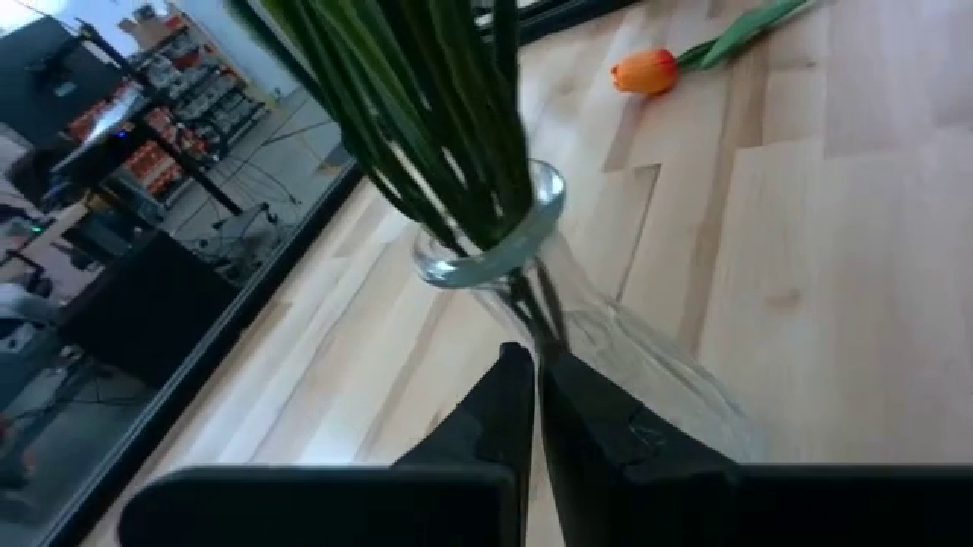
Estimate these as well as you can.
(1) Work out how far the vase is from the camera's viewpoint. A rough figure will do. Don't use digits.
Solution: nine inches
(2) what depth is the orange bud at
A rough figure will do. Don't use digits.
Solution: fourteen inches
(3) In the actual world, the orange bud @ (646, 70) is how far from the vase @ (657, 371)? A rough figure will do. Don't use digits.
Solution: nine inches
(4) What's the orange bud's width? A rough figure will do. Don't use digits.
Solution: one inch
